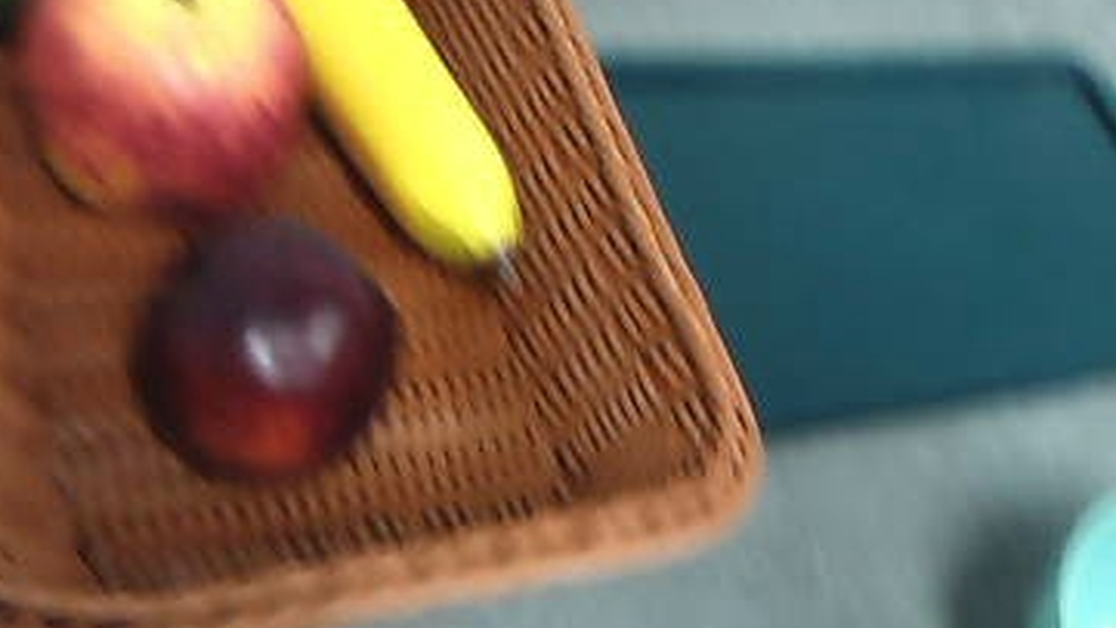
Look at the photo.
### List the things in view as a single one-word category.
Fruit

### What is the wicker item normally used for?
It is normally used for holding or carrying things.

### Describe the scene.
A brown woven basket on a grey surface holds a yellow banana, a dark maroon plum-like fruit and a red and yellow fruit. A flat dark teal rectangular object lies beside the basket. Part of a light turquoise rounded object shows at the bottom right corner.

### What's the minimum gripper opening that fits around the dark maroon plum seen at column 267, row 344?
~5.6 cm

